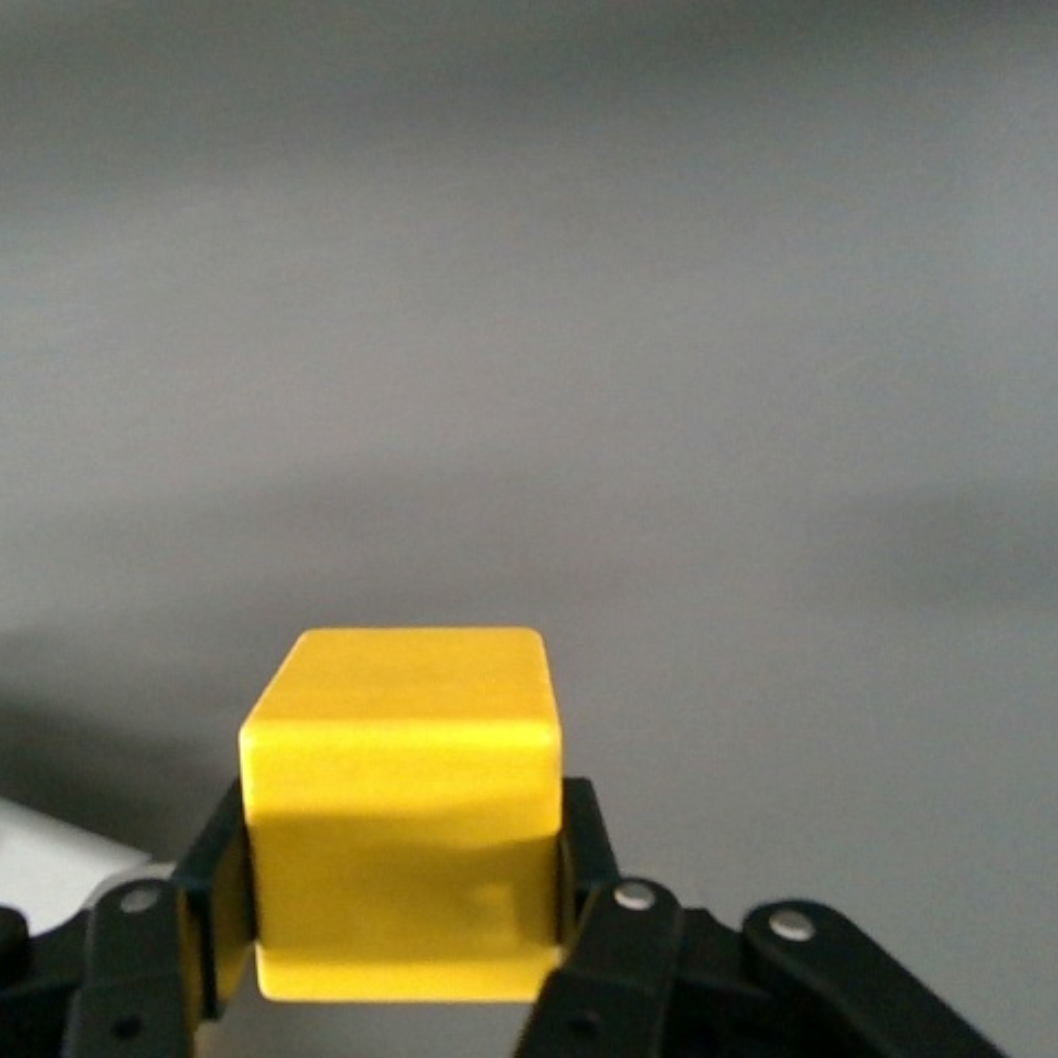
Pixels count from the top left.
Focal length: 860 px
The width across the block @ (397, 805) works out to 5 cm.
